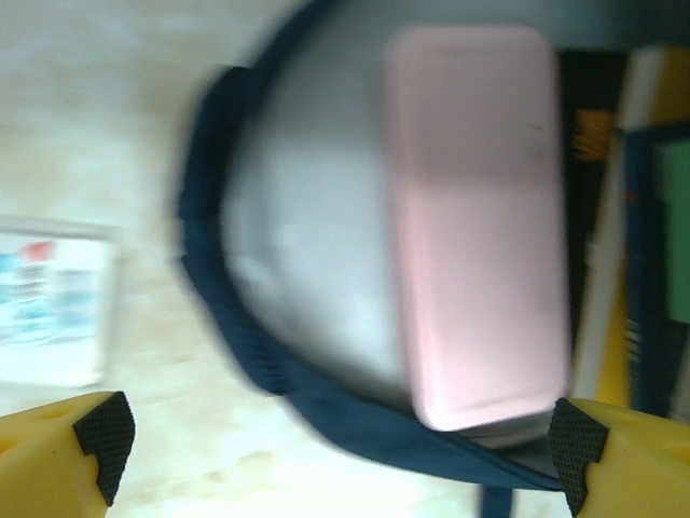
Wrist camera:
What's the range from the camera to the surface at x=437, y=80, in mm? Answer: 204 millimetres.
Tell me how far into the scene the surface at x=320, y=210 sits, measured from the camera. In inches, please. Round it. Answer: 10 inches.
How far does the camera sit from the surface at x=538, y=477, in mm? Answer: 241 millimetres.
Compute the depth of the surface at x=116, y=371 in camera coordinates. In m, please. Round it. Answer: 0.22 metres.
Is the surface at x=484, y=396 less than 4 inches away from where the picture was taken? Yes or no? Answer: No.
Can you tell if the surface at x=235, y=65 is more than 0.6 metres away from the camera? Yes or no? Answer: No.
